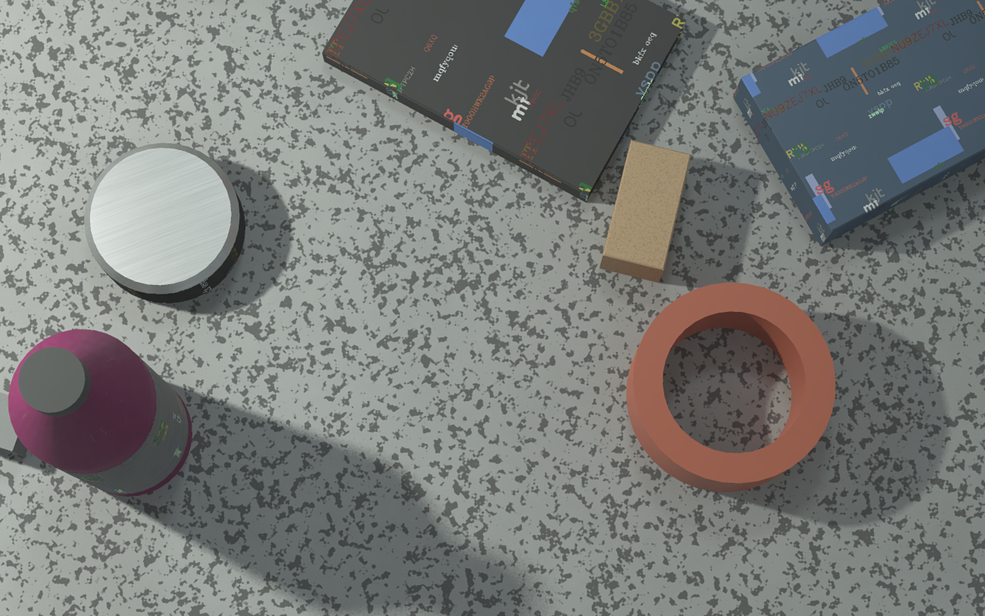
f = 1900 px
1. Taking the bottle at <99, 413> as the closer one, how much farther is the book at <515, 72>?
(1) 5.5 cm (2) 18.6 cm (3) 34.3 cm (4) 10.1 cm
2
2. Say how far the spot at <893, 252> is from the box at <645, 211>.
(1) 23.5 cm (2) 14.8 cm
2
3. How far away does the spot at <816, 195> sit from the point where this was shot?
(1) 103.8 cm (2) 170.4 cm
1
